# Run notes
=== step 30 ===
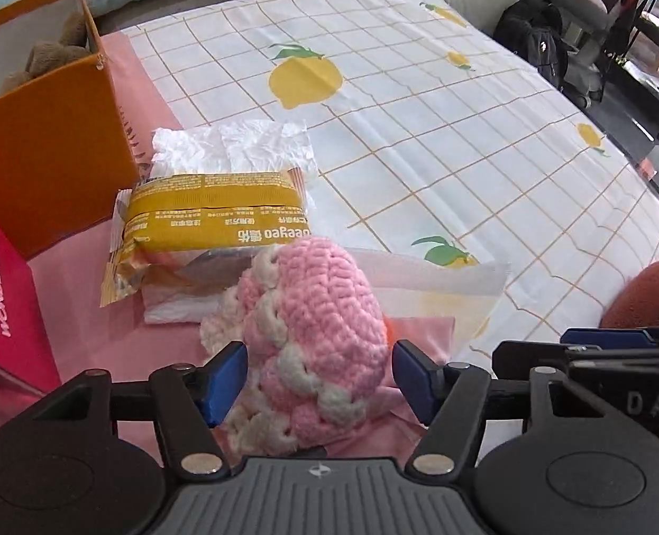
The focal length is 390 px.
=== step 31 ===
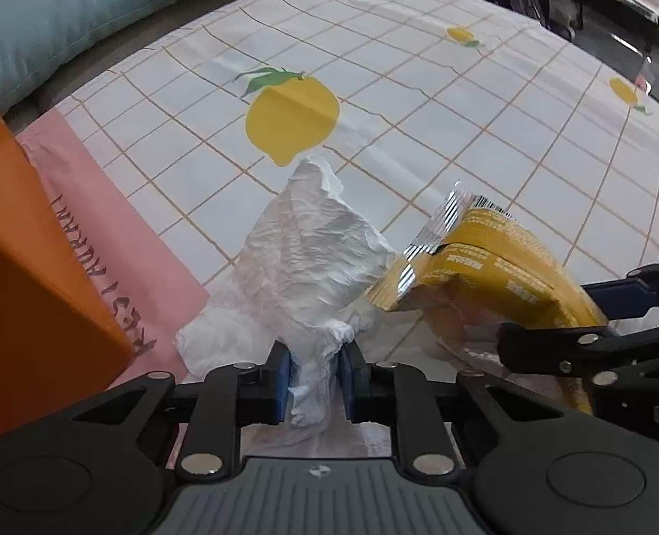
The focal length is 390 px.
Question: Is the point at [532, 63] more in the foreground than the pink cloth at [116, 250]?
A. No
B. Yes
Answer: A

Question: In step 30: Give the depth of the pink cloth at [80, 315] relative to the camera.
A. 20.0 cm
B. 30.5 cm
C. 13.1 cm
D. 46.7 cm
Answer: A

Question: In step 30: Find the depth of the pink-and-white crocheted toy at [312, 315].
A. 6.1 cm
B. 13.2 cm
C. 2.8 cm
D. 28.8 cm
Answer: B

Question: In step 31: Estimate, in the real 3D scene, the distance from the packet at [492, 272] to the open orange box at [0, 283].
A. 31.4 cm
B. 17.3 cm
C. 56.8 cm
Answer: B

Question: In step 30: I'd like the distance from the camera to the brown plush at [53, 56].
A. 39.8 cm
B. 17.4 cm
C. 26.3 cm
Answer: B

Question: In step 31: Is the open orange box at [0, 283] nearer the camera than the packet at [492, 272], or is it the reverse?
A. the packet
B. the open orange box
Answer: B

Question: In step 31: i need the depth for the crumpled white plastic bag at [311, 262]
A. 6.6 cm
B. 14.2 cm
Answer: B

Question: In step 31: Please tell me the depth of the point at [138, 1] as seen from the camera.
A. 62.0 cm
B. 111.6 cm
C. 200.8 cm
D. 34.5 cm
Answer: D

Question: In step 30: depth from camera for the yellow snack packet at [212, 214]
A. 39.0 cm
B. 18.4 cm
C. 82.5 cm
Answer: B

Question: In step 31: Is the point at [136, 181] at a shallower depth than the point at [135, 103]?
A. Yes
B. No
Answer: A

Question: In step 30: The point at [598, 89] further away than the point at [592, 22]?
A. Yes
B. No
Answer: A

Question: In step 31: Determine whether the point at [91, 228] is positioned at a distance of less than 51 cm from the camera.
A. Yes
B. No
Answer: A

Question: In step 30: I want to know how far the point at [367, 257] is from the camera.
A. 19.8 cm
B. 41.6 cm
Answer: A

